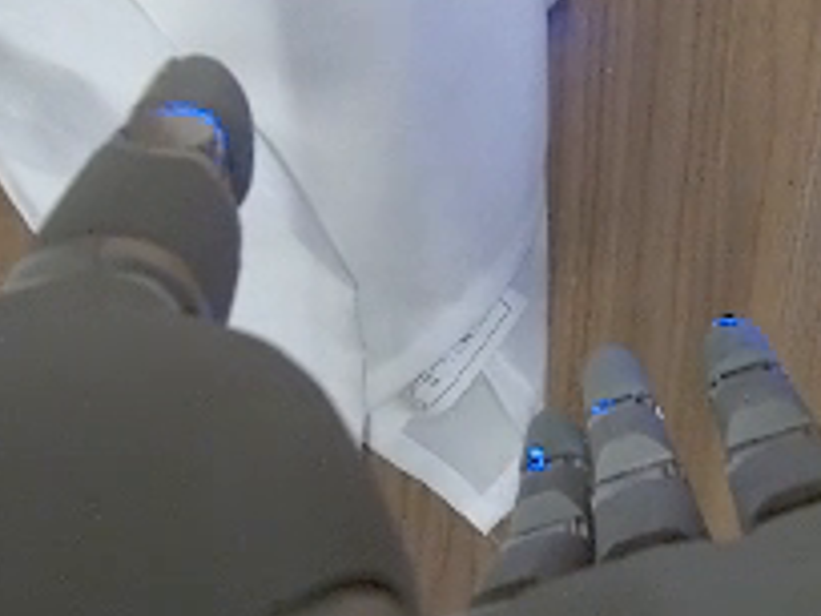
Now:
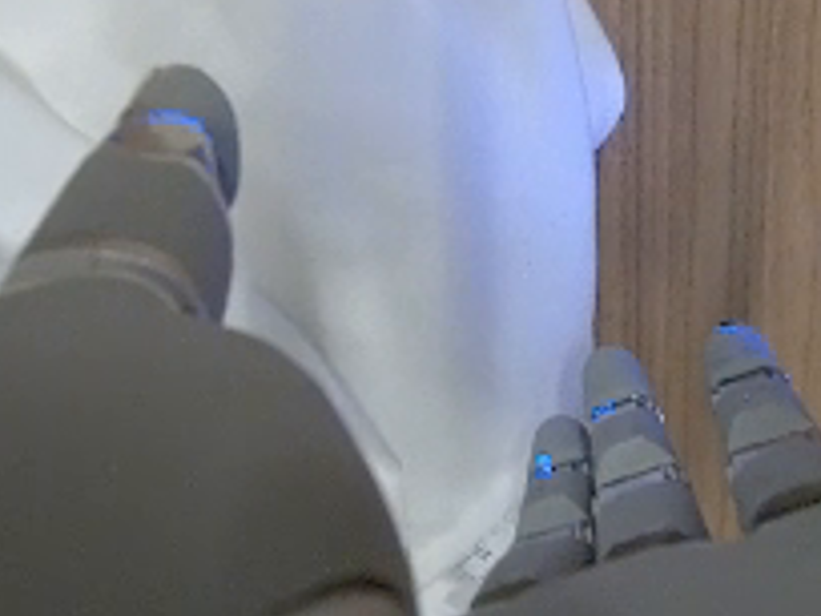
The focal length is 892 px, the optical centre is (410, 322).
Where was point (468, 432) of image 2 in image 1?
[423, 252]
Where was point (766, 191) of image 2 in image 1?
[727, 63]
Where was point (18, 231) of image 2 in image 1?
[16, 26]
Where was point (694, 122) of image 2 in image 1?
out of view
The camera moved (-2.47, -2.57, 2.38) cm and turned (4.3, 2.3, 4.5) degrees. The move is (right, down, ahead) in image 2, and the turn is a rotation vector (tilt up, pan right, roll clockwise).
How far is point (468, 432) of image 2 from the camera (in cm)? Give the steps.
In image 1: (423, 252)
Lens distortion: small, but non-square pixels can throw off triangulation
Depth by eye ≈ 25.6 cm
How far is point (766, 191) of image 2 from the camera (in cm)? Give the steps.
In image 1: (727, 63)
Lens distortion: small, but non-square pixels can throw off triangulation
Depth by eye ≈ 28.3 cm
